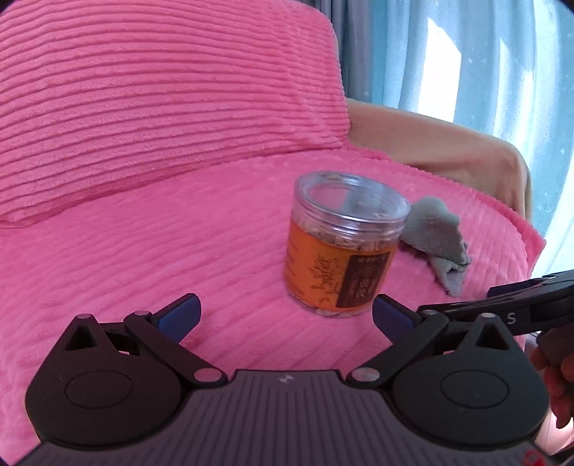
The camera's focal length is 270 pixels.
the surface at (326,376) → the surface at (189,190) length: 372 millimetres
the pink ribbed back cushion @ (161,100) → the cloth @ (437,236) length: 421 millimetres
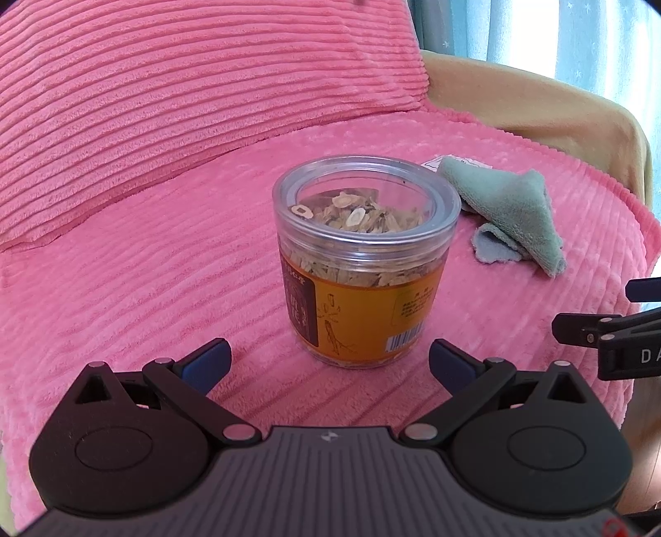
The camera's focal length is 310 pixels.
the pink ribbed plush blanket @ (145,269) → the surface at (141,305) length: 45 millimetres
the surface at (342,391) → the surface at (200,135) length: 379 millimetres
